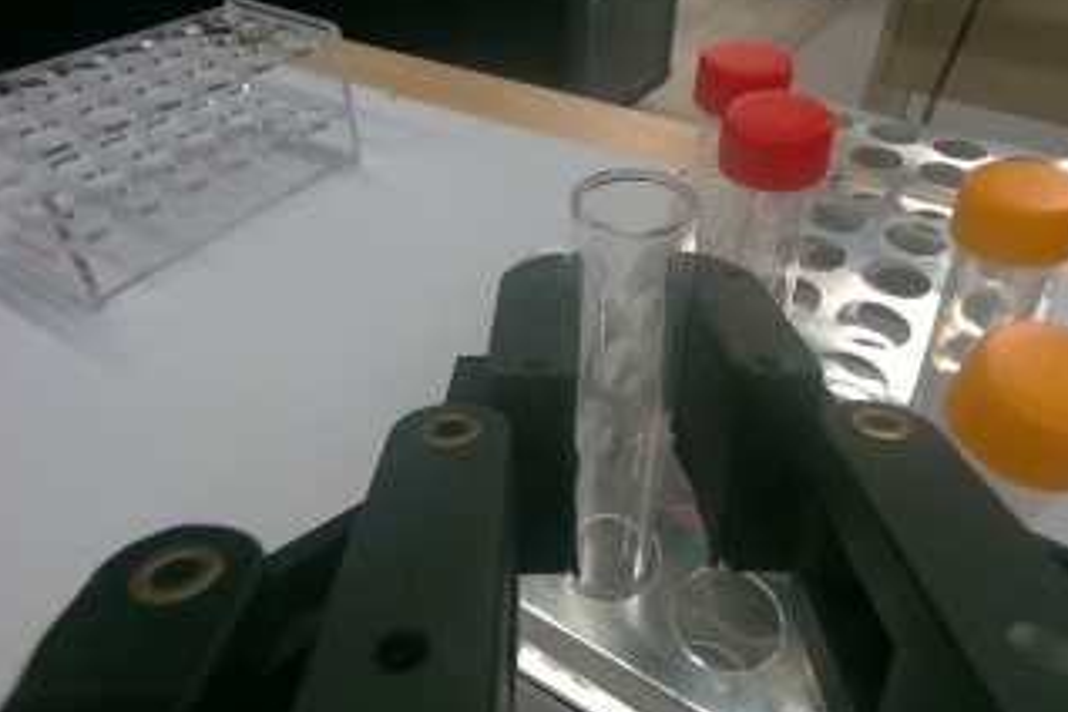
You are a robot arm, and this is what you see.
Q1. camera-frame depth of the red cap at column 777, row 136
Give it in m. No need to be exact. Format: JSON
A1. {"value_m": 0.13}

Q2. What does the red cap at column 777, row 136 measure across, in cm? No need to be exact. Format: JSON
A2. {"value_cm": 2}

